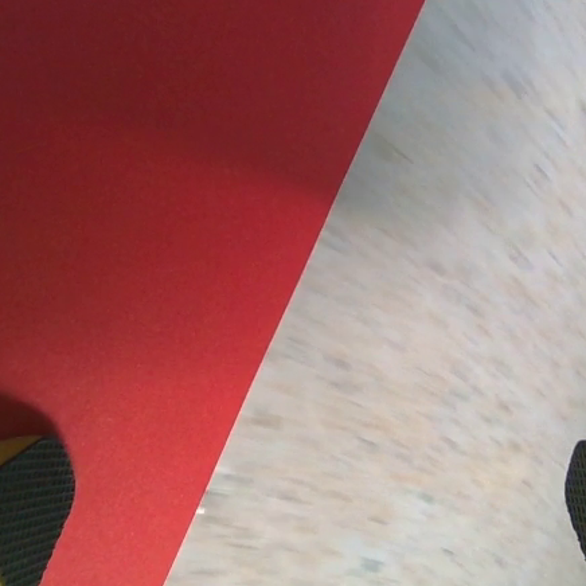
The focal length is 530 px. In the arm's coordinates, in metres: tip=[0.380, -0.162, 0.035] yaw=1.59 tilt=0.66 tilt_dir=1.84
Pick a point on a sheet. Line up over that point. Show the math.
Sheet: at (78, 191)
Where the gripper would land: (246, 402)
Gap right in the picture ≈ -0.028 m
Gap up in the picture ≈ 0.049 m
Picture right, in the arm's axes = (cos(yaw), sin(yaw)) = (cos(1.59), sin(1.59)) = (-0.019, 1.000)
Picture up, in the arm's axes = (-sin(yaw), cos(yaw)) = (-1.000, -0.019)
Move = gap right × picture right + gap up × picture up = -0.028 × (-0.019, 1.000) + 0.049 × (-1.000, -0.019) = (-0.048, -0.029) m
Goal = tip + move = (0.380, -0.162) + (-0.048, -0.029) = (0.332, -0.191) m
Length of the move = √((-0.048)² + (-0.029)²) = 0.056 m
Already lined up (within 0.02 m)? 0.056 ≥ 0.02, so no
